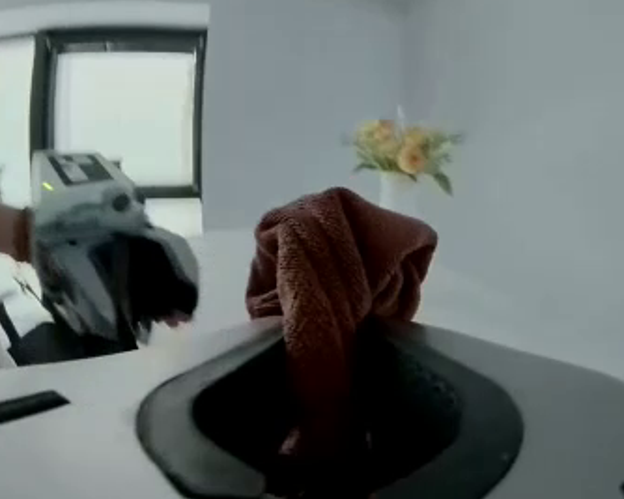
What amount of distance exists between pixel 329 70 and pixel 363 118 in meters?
0.31

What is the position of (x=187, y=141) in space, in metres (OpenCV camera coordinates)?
(-0.702, -0.572, 1.418)

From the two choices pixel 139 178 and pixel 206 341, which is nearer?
pixel 206 341

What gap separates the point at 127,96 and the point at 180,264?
1.57m

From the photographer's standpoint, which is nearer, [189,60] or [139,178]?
[189,60]

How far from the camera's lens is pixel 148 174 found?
1.42 m

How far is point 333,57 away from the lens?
115.7cm

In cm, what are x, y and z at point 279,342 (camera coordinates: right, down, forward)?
(-1.1, 3.2, 9.7)

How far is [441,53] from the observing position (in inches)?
39.41

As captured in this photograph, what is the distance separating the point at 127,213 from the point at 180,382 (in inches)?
8.65

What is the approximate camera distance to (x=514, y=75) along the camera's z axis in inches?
28.43

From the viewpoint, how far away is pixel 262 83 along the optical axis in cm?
112.0

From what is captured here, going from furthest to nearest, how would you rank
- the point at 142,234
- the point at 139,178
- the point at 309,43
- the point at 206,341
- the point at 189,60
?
the point at 139,178 > the point at 189,60 > the point at 309,43 > the point at 142,234 > the point at 206,341

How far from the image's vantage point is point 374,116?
4.372 feet

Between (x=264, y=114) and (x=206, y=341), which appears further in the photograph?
(x=264, y=114)

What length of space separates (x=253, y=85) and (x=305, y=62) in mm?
279

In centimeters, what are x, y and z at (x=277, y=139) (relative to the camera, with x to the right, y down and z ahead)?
(-16.8, -50.8, 123.9)

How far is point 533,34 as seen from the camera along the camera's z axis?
1.965 ft

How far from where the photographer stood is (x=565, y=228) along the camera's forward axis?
69.8 centimetres

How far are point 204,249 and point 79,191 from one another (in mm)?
537

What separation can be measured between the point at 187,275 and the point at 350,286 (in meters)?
0.15

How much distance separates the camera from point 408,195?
1.570 ft

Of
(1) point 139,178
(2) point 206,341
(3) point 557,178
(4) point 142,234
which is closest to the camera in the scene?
(2) point 206,341
